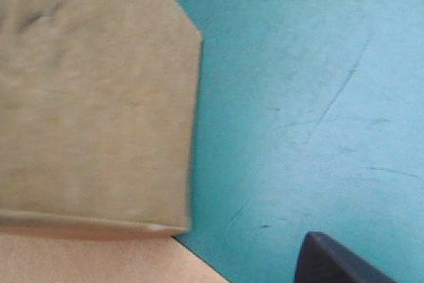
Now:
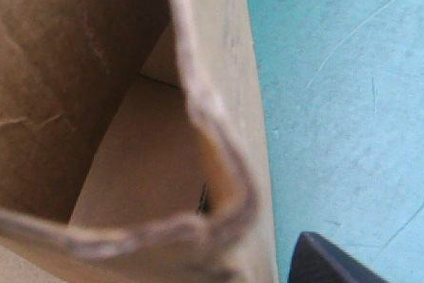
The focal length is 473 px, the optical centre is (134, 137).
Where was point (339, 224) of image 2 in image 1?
[278, 109]
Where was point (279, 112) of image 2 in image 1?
[213, 21]
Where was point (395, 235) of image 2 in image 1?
[328, 108]
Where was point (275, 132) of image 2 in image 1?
[212, 40]
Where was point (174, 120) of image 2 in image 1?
hidden
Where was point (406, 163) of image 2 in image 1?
[330, 42]
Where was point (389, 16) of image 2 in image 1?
out of view
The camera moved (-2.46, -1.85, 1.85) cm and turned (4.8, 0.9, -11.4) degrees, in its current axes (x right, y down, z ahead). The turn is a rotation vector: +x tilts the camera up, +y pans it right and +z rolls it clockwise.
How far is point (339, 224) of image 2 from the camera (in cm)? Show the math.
Match in image 1: (278, 109)
Lens distortion: small
Corrected for the turn = (278, 109) rotated by (-4.8, -0.9, 11.4) degrees = (269, 177)
Parallax in x = 269 - 339 = -70 px
Pixels from centre = 269 - 134 = 135 px
Depth = (focal length * move right - pixels from centre * move ahead) / parallax = (473 * (-2.46) - 135 * 1.85) / (-70) = (-1163.58 - 249.75) / (-70) = -1413.33 / (-70) = 20.2 cm
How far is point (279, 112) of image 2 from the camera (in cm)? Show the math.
Match in image 1: (213, 21)
Lens distortion: small
Corrected for the turn = (213, 21) rotated by (-4.8, -0.9, 11.4) degrees = (221, 79)
Parallax in x = 221 - 279 = -58 px
Pixels from centre = 221 - 134 = 87 px
Depth = (focal length * move right - pixels from centre * move ahead) / parallax = (473 * (-2.46) - 87 * 1.85) / (-58) = (-1163.58 - 160.95) / (-58) = -1324.53 / (-58) = 22.8 cm
